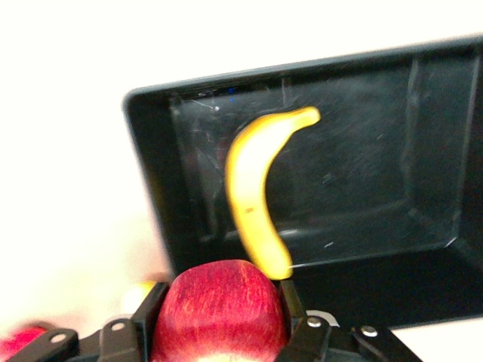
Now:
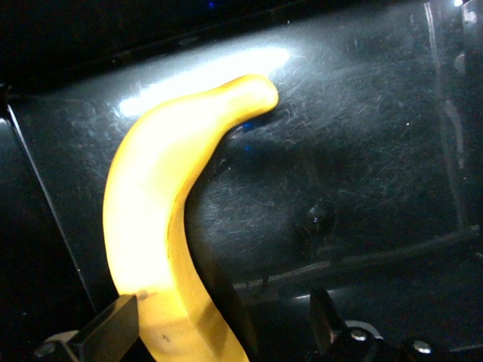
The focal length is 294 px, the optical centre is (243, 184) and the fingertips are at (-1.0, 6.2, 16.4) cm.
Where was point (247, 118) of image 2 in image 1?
[303, 127]
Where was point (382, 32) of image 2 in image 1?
[372, 90]
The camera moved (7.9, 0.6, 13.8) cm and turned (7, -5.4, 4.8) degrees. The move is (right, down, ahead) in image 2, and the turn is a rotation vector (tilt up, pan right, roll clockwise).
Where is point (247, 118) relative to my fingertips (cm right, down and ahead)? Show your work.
In image 1: (303, 127)
Lens distortion: small
Without the rotation = (303, 127) rotated by (-7, 5.4, -4.8) degrees = (328, 157)
Shift in x = 328 - 247 = 81 px
Pixels from centre = 328 - 243 = 85 px
Depth = (focal length · move right - pixels from centre · move ahead) / shift = (294 · 7.9 - 85 · 13.8) / 81 = (2322.6 - 1173) / 81 = 1149.6 / 81 = 14.2 cm
Right of the camera = (x - centre x) · depth / focal length = (247 - 243) · 14.2 / 294 = 0.2 cm
Down from the camera = (y - centre y) · depth / focal length = (118 - 184) · 14.2 / 294 = -3.2 cm
Offset = (right, down, depth) - fingertips = (0.2, -3.2, 14.2) - (-1.0, 6.2, 16.4) = (1.2, -9.4, -2.2) cm
Between the fingers? no
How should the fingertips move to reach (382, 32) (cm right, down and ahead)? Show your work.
In image 1: (372, 90)
Lens distortion: small
Without the rotation = (372, 90) rotated by (-7, 5.4, -4.8) degrees = (394, 113)
Shift in y = 113 - 32 = 81 px
Pixels from centre = 113 - 184 = -71 px
Depth = (focal length · move down - pixels from centre · move ahead) / shift = (294 · 0.6 - (-71) · 13.8) / 81 = (176.4 - (-979.8)) / 81 = 1156.2 / 81 = 14.3 cm
Right of the camera = (x - centre x) · depth / focal length = (382 - 243) · 14.3 / 294 = 6.8 cm
Down from the camera = (y - centre y) · depth / focal length = (32 - 184) · 14.3 / 294 = -7.4 cm
Offset = (right, down, depth) - fingertips = (6.8, -7.4, 14.3) - (-1.0, 6.2, 16.4) = (7.8, -13.6, -2.1) cm
Between the fingers? no
